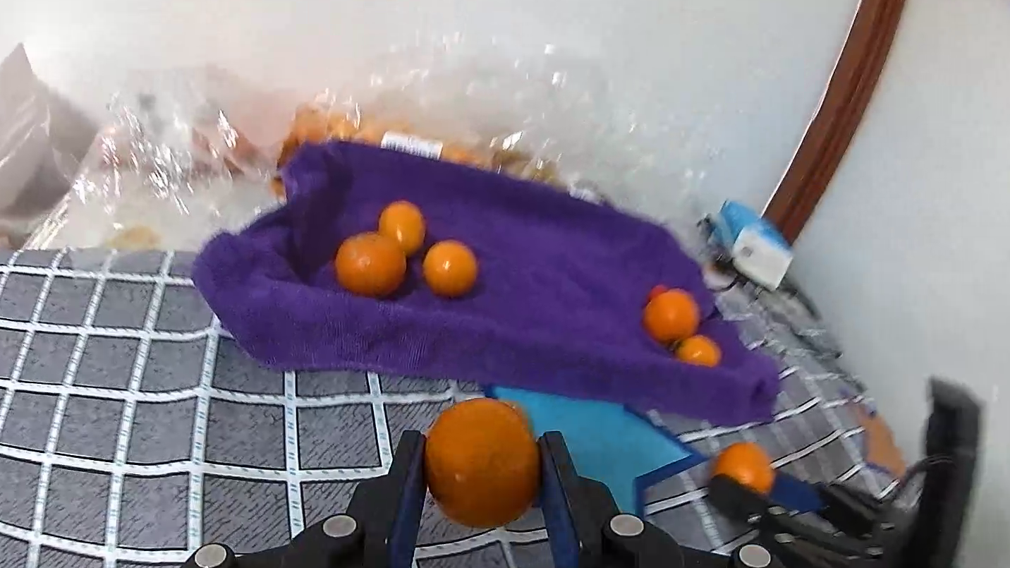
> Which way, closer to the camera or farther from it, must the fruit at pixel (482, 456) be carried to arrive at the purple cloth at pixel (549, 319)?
farther
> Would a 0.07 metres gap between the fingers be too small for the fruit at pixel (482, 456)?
No.
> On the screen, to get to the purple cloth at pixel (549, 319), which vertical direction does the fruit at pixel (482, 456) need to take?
up
